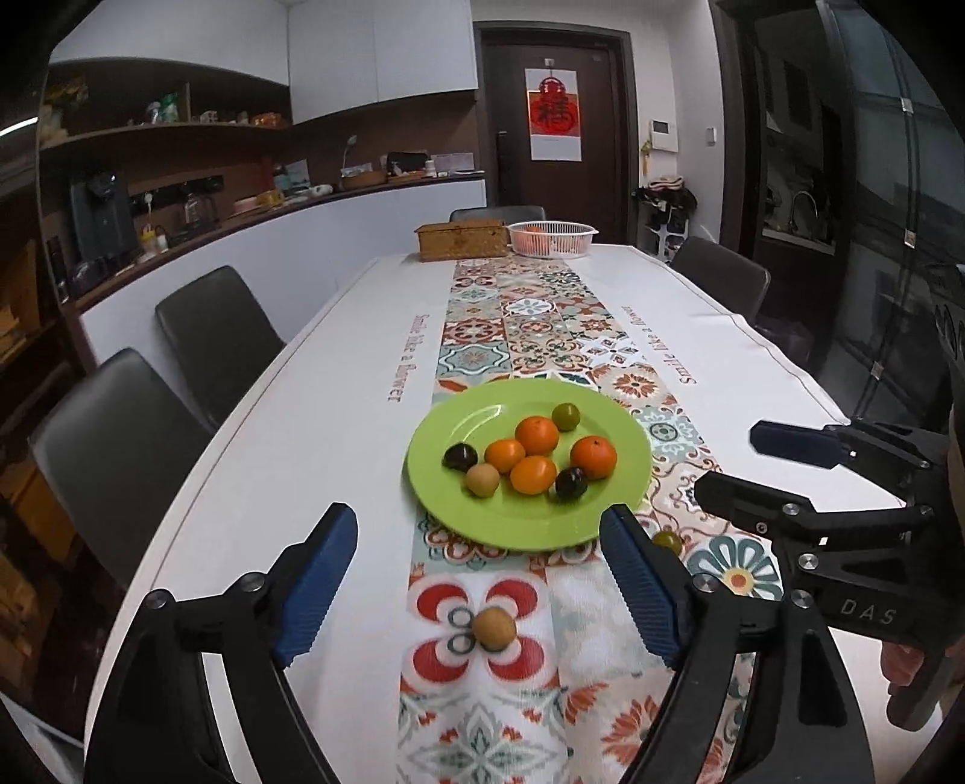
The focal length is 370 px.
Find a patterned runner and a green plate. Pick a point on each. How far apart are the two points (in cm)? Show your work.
Patterned runner: pixel (564, 706), depth ≈ 16.4 cm
Green plate: pixel (480, 415), depth ≈ 38.2 cm
Difference across the image ≈ 17.8 cm
Depth difference = 38.2 - 16.4 = 21.8 cm
Distance = √(difference across the image² + depth difference²) = √(17.8² + 21.8²) = 28.1 cm
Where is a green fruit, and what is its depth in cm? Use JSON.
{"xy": [564, 415], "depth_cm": 35.2}
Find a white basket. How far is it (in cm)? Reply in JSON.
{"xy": [534, 237], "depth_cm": 91.6}
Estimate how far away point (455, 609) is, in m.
0.227
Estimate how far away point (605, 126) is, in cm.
177.4
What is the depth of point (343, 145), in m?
1.686
